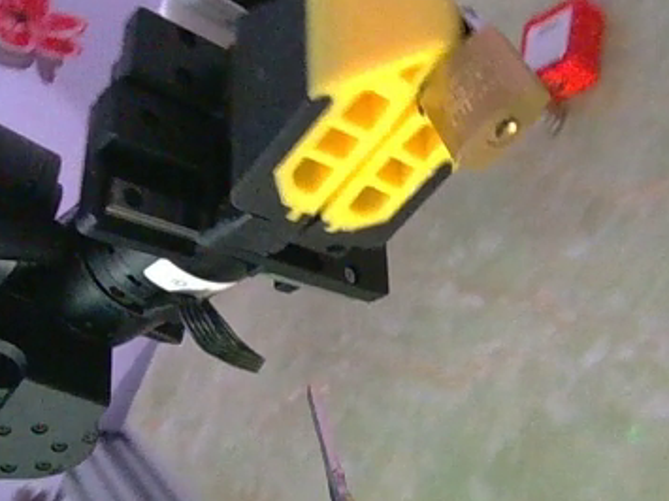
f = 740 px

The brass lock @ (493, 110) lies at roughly 156 mm from the camera.
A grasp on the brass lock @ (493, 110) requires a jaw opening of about 23 mm.
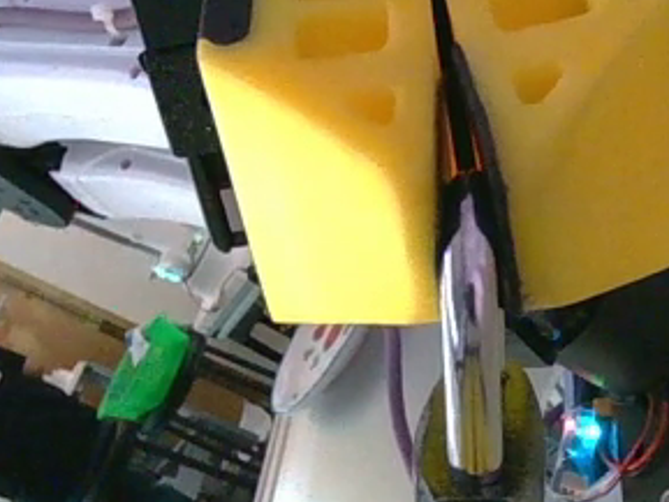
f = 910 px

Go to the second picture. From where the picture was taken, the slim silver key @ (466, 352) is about 77 mm away.
